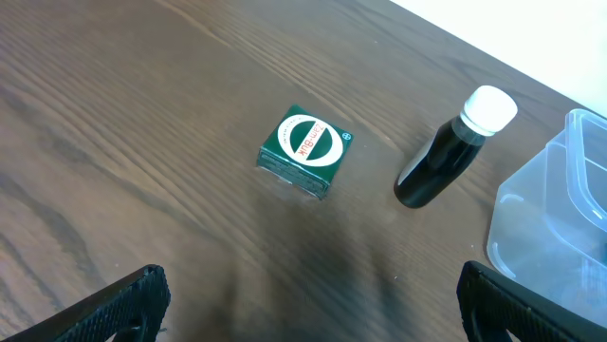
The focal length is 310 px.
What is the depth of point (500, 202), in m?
0.298
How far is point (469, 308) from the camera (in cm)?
8.9
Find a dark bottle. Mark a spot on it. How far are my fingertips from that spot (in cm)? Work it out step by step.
Where the fingertips would meet: at (303, 281), depth ≈ 9.5 cm
Dark bottle: at (446, 156), depth ≈ 23.1 cm
Forward = object depth - fingertip depth = 23.1 - 9.5 = 13.6 cm
Right of the fingertips ≈ 10.6 cm
Down from the fingertips ≈ -4.6 cm
Distance = √(forward² + right² + down²) = √(13.6² + 10.6² + (-4.6)²) = 17.8 cm
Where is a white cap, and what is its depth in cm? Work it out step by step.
Pixel: (489, 107)
Opposite edges: (473, 129), (504, 92)
Size in the image = √((504 - 473)² + (129 - 92)²) = 48 px
True size ≈ 3.4 cm
Depth = focal length × true size / size in the image = 310 × 3.4 / 48 = 22.0 cm
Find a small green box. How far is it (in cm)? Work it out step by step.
Pixel: (304, 148)
Opposite edges: (272, 133), (338, 167)
Size in the image = √((338 - 272)² + (167 - 133)²) = 74 px
True size ≈ 6.0 cm
Depth = focal length × true size / size in the image = 310 × 6.0 / 74 = 25.1 cm
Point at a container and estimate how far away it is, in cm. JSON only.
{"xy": [546, 243], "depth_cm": 22.1}
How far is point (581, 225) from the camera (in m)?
0.197
